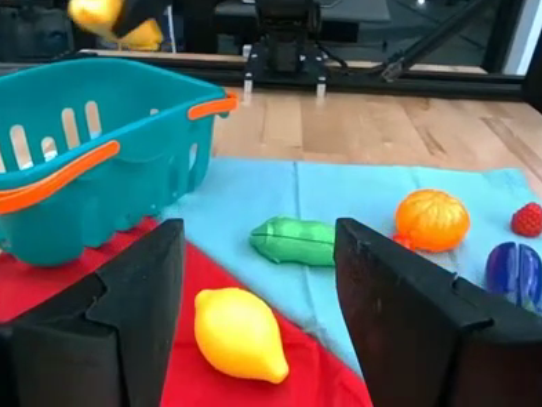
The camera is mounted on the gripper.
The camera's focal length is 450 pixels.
Prompt: farther from the fingertips — the yellow lemon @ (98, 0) or the small red berry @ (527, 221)?
Response: the small red berry

Prompt: the spot where the small red berry @ (527, 221) is: what camera-relative move (left/right, up/down, forward/back) gets the cucumber @ (291, 240) there?
Response: 19.4 cm right / 0.9 cm up / 3.6 cm forward

Prompt: Does the distance from the fingertips to the yellow fruit @ (236, 324), in a straight line, come to more than 7 cm? Answer yes or no.
Response: yes

Prompt: Getting the yellow fruit @ (236, 324) to the purple eggplant means moving it which way on screen, right or left?
Response: right

Prompt: If the robot picked up the yellow lemon and carried it over to the purple eggplant, would it move up or down in the image?
Response: down

Prompt: After the gripper moves 6.6 cm in its pointing direction, are the fingertips short of the point level with the purple eggplant? Answer yes or no.
Response: yes

